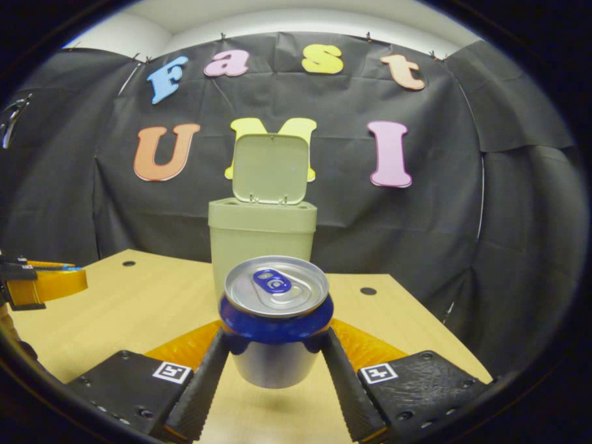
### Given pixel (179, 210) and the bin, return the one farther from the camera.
pixel (179, 210)

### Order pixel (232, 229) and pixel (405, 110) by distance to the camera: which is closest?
pixel (232, 229)

